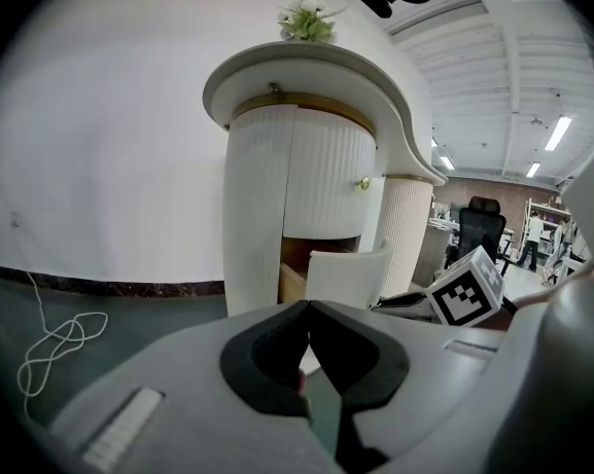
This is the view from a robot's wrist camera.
Depth reading at the spot at pixel (230, 98) (cm)?
=> ~22.7 cm
Depth reading at the spot at pixel (251, 178) (cm)?
=> ~26.0 cm
Depth reading at the spot at pixel (284, 85) (cm)?
=> ~18.8 cm
Depth reading at the spot at pixel (392, 215) (cm)?
=> ~75.6 cm
Depth reading at the spot at pixel (387, 130) (cm)?
=> ~27.4 cm
Depth reading at the spot at pixel (272, 130) (cm)?
=> ~22.7 cm
How far is the spot at pixel (441, 177) from where the picture was taken (cm)?
=> ~56.0 cm
So how far is the spot at pixel (284, 85) from the spot at pixel (392, 215) (cm)?
=> ~79.9 cm
